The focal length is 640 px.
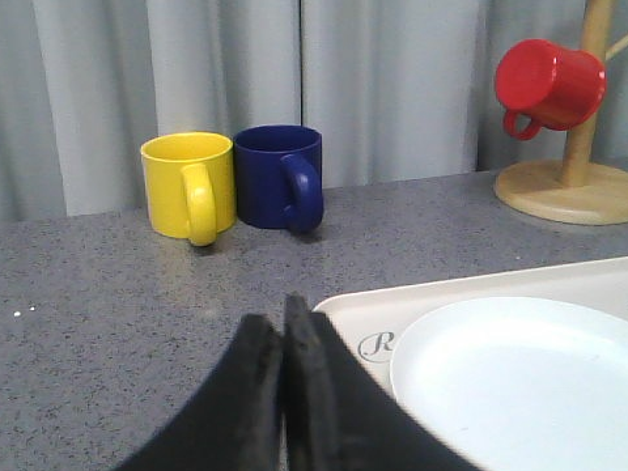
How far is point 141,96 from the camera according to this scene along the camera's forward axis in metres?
0.658

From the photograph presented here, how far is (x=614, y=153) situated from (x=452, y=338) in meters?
0.458

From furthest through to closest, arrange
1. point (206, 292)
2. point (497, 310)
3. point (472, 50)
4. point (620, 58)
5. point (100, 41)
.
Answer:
point (620, 58)
point (472, 50)
point (100, 41)
point (206, 292)
point (497, 310)

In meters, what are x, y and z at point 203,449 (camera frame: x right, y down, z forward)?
(-0.013, 0.024, 0.073)

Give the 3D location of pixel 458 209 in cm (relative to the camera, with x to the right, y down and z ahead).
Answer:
(14.6, -2.6, 65.8)

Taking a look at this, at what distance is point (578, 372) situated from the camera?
1.399ft

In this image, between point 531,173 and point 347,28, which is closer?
point 347,28

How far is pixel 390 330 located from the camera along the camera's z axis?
1.550 feet

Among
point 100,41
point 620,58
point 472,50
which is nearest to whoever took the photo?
point 100,41

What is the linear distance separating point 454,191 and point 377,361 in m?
0.310

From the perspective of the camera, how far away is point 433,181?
729 millimetres

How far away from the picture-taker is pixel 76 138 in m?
0.635

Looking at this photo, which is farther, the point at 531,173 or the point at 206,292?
the point at 531,173

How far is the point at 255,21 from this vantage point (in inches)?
24.52

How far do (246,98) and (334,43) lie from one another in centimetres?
10.7

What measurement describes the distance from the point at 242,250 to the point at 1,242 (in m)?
0.241

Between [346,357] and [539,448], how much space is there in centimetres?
31.1

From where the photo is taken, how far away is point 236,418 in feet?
0.267

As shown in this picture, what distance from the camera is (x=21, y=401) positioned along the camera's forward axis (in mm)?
411

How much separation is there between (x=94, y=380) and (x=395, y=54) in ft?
1.457

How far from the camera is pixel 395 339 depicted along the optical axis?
463 mm

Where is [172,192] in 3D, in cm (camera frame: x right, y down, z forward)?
(-13.2, -4.0, 59.0)

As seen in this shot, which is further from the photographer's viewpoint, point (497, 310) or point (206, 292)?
point (206, 292)
